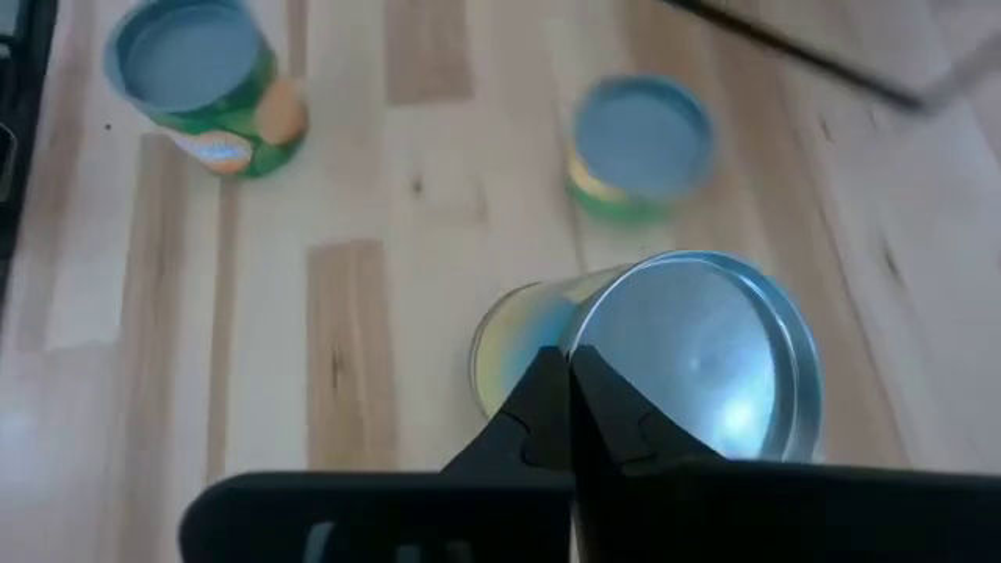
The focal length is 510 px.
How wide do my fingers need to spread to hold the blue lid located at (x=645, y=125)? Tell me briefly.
That'd be about 62 mm.
